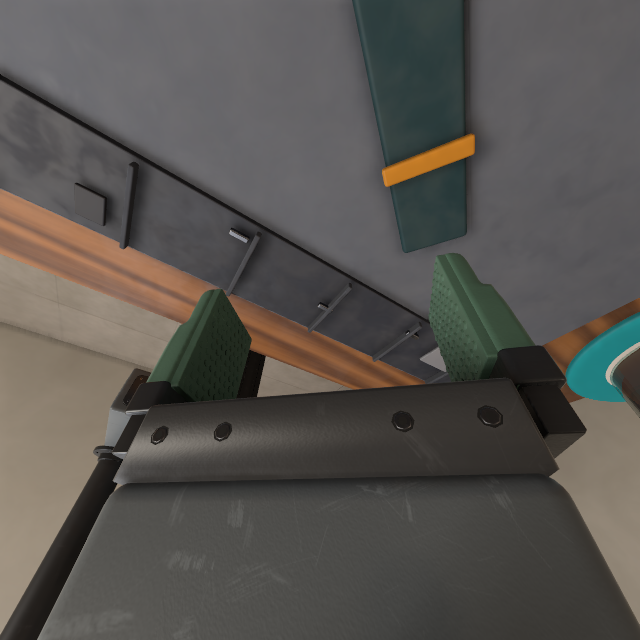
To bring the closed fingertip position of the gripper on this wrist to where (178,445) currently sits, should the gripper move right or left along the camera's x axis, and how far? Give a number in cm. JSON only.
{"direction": "left", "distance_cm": 4.0}

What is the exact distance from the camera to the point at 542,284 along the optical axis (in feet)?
1.232

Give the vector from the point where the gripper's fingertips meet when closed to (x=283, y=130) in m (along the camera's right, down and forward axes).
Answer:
(-0.040, -0.175, 0.127)

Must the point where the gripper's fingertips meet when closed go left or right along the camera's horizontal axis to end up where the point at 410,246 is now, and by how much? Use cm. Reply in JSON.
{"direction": "right", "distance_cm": 10.7}

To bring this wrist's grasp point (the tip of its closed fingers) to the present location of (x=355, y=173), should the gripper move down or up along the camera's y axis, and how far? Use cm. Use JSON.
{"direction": "up", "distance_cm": 14.7}

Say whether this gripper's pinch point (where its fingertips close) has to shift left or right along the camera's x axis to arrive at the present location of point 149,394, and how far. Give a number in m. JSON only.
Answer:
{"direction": "left", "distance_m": 0.060}

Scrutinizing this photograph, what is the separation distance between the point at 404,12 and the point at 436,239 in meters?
0.196

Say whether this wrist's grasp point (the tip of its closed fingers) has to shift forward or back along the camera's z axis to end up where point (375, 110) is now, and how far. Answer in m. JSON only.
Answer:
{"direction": "forward", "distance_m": 0.108}

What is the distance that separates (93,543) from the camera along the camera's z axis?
0.054 metres

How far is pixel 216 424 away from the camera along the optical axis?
2.68 inches

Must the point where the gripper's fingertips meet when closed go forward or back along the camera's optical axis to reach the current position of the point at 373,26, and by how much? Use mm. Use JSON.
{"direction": "forward", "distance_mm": 70}

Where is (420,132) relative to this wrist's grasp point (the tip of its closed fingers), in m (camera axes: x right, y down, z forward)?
(0.088, -0.165, 0.116)

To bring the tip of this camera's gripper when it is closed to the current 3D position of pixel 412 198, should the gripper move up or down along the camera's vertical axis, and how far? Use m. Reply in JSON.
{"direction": "up", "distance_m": 0.123}

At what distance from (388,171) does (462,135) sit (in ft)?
0.231

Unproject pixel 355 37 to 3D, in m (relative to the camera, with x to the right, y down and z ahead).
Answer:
(0.028, -0.224, 0.213)

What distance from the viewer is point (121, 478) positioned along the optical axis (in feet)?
0.208

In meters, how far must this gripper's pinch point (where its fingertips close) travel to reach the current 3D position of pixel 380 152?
0.218

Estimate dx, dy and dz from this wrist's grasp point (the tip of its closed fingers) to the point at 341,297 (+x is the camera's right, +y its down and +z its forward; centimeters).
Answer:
(2.6, -2.4, 24.8)

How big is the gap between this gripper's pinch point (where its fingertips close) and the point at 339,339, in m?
0.335

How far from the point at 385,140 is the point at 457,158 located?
7.1cm
